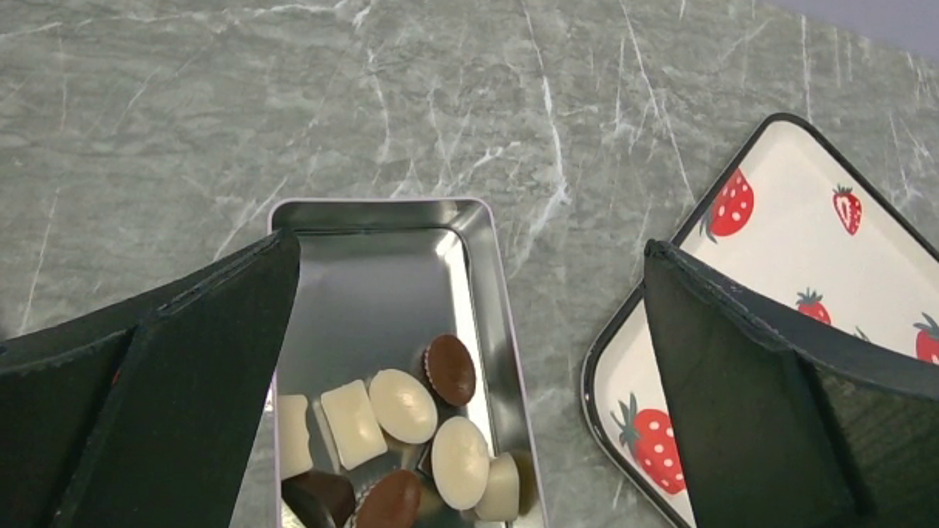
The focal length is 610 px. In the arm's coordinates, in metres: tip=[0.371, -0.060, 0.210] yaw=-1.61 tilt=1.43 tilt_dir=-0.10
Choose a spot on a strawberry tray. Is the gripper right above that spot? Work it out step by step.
Strawberry tray: pixel (791, 221)
Where the gripper would land: (341, 385)
Gap right in the picture: about 0.339 m
Gap up in the picture: about 0.160 m
Picture right, in the arm's axes = (cos(yaw), sin(yaw)) = (cos(-1.61), sin(-1.61)) = (-0.039, -0.999)
Picture up, in the arm's axes = (-sin(yaw), cos(yaw)) = (0.999, -0.039)
Move = gap right * picture right + gap up * picture up = 0.339 * (-0.039, -0.999) + 0.160 * (0.999, -0.039) = (0.147, -0.345) m
New position = tip + move = (0.371, -0.060) + (0.147, -0.345) = (0.518, -0.405) m
Distance to move = sqrt(0.147^2 + (-0.345)^2) = 0.375 m
Lined up (within 0.02 m)? 0.375 >= 0.02, so no
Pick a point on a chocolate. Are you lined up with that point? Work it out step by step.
Chocolate: pixel (451, 374)
Where the gripper would land: (341, 385)
Gap right in the picture: about 0.056 m
Gap up in the picture: about 0.011 m
Picture right, in the arm's axes = (cos(yaw), sin(yaw)) = (cos(-1.61), sin(-1.61)) = (-0.039, -0.999)
Picture up, in the arm's axes = (-sin(yaw), cos(yaw)) = (0.999, -0.039)
Move = gap right * picture right + gap up * picture up = 0.056 * (-0.039, -0.999) + 0.011 * (0.999, -0.039) = (0.009, -0.056) m
New position = tip + move = (0.371, -0.060) + (0.009, -0.056) = (0.380, -0.116) m
Distance to move = sqrt(0.009^2 + (-0.056)^2) = 0.057 m
Lined up (within 0.02 m)? 0.057 >= 0.02, so no
